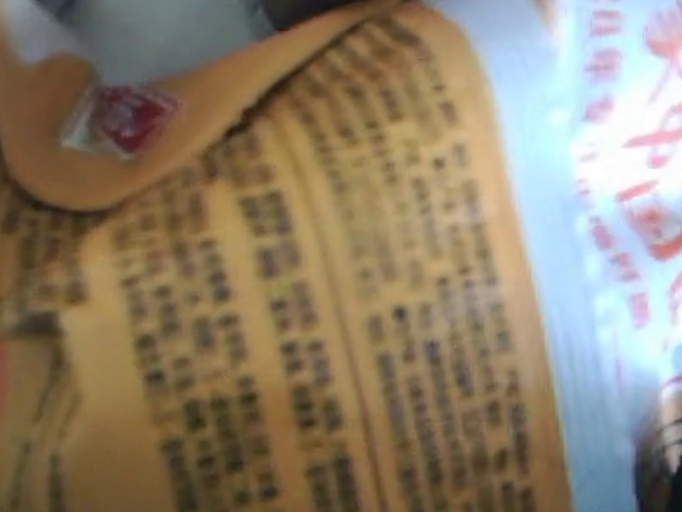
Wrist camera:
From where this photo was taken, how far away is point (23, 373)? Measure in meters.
It's 0.081 m away.

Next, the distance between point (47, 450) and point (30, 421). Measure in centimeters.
The distance is about 0.3 cm.

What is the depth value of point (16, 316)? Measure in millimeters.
Close to 79 mm.

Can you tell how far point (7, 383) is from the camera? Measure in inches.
3.2 in.

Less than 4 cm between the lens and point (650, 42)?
No

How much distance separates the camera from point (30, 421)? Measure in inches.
3.2 in from the camera.

